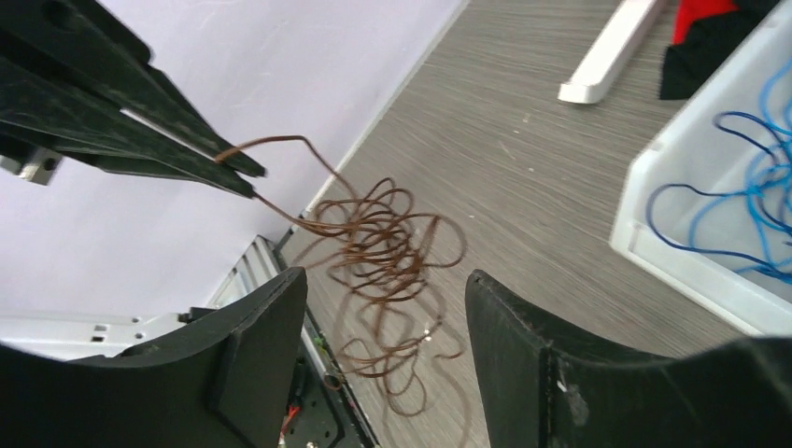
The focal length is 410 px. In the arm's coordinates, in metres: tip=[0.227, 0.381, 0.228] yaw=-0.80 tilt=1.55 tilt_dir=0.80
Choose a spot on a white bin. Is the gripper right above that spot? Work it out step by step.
White bin: pixel (697, 156)
Spot straight below the gripper: (578, 399)
Error right in the picture ≈ 0.126 m
Error up in the picture ≈ 0.112 m
Picture right, in the arm's axes = (cos(yaw), sin(yaw)) = (cos(-0.80), sin(-0.80)) = (0.697, -0.717)
Picture up, in the arm's axes = (-sin(yaw), cos(yaw)) = (0.717, 0.697)
Move = error right × picture right + error up × picture up = 0.126 × (0.697, -0.717) + 0.112 × (0.717, 0.697) = (0.168, -0.012) m
Goal = tip + move = (0.227, 0.381) + (0.168, -0.012) = (0.395, 0.369) m
Distance to move = √(0.168² + (-0.012)²) = 0.168 m
Lined up (within 0.02 m)? 0.168 ≥ 0.02, so no
